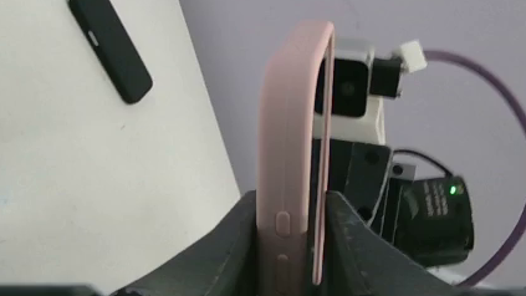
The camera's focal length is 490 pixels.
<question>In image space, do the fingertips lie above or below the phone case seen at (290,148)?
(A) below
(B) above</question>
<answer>A</answer>
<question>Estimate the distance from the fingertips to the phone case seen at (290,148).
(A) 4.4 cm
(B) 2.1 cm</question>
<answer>A</answer>
